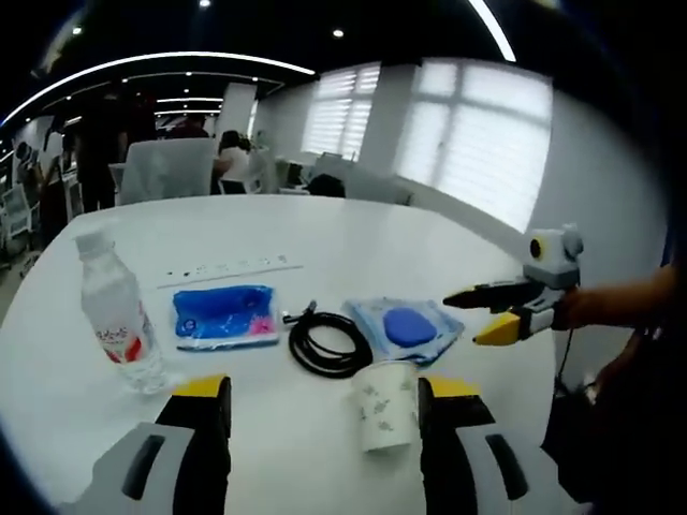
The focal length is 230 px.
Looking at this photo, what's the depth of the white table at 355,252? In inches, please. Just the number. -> 20.9
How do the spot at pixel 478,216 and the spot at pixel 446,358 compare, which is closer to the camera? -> spot at pixel 446,358
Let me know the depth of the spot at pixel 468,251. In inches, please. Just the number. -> 29.8
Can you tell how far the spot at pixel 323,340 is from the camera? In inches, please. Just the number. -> 11.4
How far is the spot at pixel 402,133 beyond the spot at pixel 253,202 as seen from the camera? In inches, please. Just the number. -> 66.5
